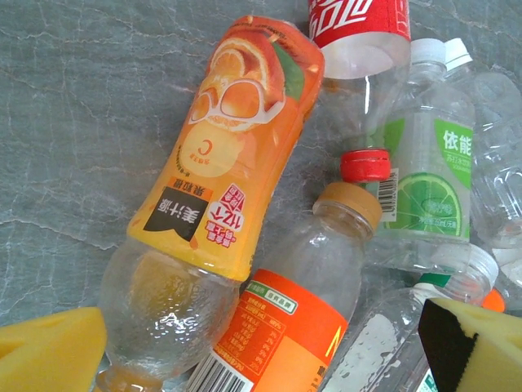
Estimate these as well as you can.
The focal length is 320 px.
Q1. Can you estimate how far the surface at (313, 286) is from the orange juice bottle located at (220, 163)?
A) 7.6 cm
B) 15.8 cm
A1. A

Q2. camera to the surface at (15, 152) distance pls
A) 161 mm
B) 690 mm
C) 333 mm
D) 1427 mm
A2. A

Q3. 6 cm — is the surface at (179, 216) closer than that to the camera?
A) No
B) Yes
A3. A

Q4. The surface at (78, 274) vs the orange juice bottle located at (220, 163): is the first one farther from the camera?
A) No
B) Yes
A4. B

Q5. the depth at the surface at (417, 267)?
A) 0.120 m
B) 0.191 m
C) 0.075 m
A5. B

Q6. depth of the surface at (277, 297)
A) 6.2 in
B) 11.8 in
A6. A

